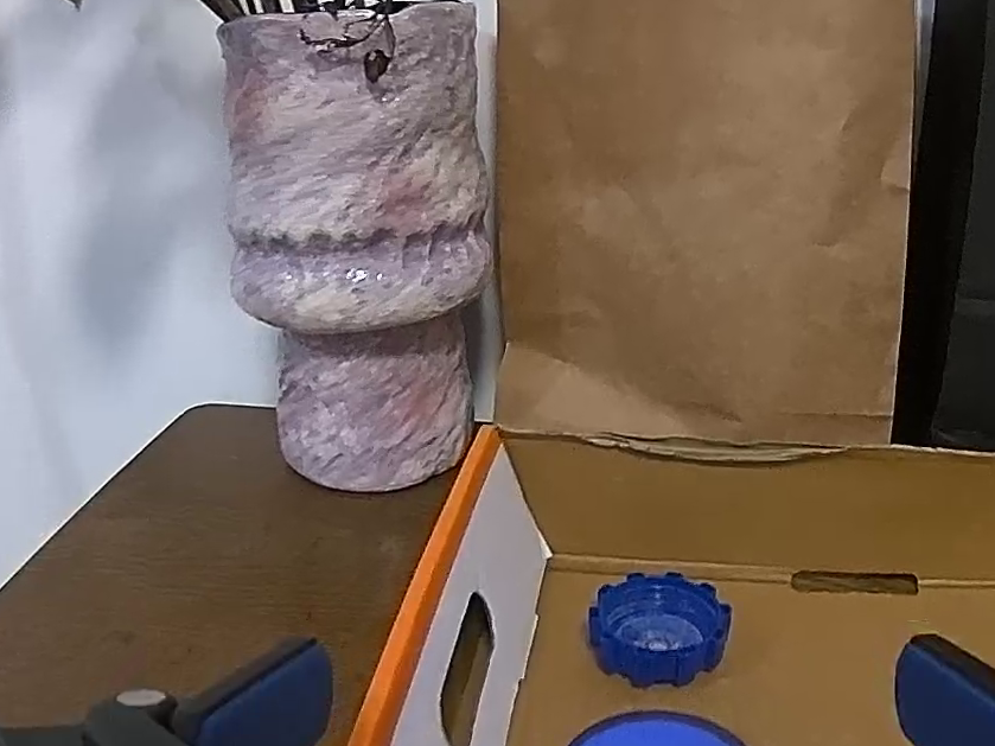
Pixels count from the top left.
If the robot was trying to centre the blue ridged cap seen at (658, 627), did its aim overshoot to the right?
No.
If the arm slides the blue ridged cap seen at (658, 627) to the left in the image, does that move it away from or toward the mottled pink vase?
Toward.
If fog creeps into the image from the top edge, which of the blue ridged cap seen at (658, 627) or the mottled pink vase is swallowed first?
The mottled pink vase.
